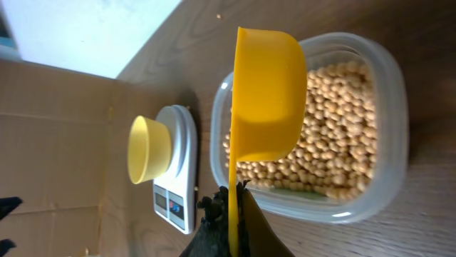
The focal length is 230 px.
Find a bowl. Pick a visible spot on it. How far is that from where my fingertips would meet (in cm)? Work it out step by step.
Where the fingertips would meet: pixel (225, 212), depth ≈ 9.5 cm
Bowl: pixel (148, 149), depth ≈ 36.1 cm
Forward = object depth - fingertip depth = 36.1 - 9.5 = 26.6 cm
Right of the fingertips ≈ -12.0 cm
Down from the fingertips ≈ 0.0 cm
Distance = √(forward² + right² + down²) = √(26.6² + (-12.0)² + 0.0²) = 29.2 cm
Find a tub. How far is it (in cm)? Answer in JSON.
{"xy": [335, 122], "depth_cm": 17.0}
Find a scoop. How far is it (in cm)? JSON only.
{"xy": [267, 93], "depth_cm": 10.0}
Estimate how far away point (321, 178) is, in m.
0.169
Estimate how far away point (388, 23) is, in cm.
18.2
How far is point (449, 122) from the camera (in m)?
0.148
